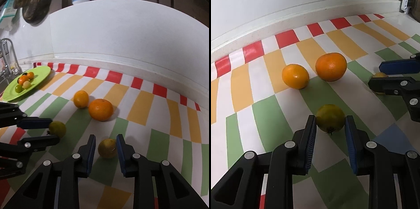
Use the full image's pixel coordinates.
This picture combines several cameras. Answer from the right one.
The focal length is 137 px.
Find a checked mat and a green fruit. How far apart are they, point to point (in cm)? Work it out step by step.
Checked mat: pixel (354, 45), depth ~ 25.0 cm
Green fruit: pixel (330, 121), depth ~ 11.6 cm
Gap in the image plane ~ 11.6 cm
Depth gap = 25.0 - 11.6 = 13.4 cm
Distance = sqrt(gap in the image plane**2 + depth gap**2) = sqrt(11.6**2 + 13.4**2) = 17.7 cm
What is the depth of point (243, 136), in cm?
13.1
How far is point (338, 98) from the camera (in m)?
0.168
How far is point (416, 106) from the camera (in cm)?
8.2
